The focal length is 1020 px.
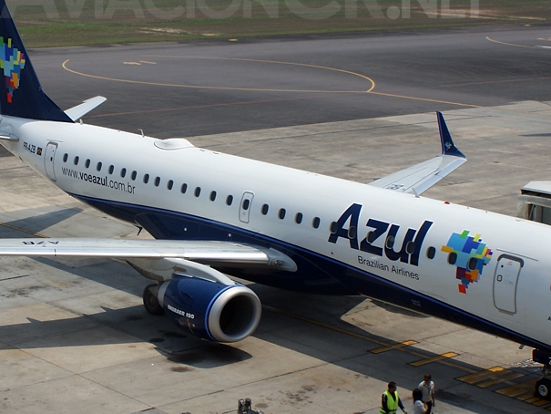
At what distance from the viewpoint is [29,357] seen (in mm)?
26709

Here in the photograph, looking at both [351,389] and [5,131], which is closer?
[351,389]

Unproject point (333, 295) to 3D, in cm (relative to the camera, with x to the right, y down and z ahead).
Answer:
(174, 265, 3059)

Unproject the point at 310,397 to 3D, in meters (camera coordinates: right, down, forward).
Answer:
(0.83, 4.57, 24.56)

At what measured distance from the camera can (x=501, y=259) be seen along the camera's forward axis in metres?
24.9

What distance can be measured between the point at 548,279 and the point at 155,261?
1120 cm

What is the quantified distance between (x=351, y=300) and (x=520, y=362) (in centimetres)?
677

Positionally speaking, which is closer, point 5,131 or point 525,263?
point 525,263

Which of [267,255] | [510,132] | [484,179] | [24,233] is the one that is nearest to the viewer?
[267,255]

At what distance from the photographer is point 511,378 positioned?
1027 inches

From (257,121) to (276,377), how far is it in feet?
119

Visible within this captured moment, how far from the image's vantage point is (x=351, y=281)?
2834 centimetres

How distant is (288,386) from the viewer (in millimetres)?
25202

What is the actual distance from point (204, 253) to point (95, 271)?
7120 mm

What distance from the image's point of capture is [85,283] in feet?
110

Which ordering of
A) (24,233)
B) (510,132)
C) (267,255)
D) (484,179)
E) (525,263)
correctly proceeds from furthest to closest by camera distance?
1. (510,132)
2. (484,179)
3. (24,233)
4. (267,255)
5. (525,263)

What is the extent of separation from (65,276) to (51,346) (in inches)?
273

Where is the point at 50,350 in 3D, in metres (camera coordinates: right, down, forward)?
(-6.05, 3.85, 27.23)

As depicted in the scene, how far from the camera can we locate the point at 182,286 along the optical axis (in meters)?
27.7

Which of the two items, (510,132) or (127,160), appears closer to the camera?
(127,160)

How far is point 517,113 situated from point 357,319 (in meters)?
38.9

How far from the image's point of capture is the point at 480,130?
59714 mm

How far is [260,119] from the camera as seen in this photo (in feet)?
203
